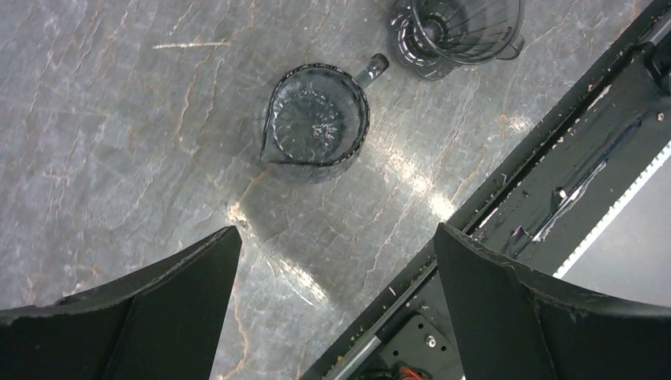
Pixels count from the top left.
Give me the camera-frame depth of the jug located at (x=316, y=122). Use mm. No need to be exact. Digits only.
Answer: 348
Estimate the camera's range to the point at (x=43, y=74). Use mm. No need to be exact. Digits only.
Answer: 300
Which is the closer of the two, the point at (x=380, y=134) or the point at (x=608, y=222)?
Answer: point at (x=380, y=134)
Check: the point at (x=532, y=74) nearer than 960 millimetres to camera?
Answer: Yes.
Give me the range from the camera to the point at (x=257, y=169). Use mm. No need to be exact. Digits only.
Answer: 341
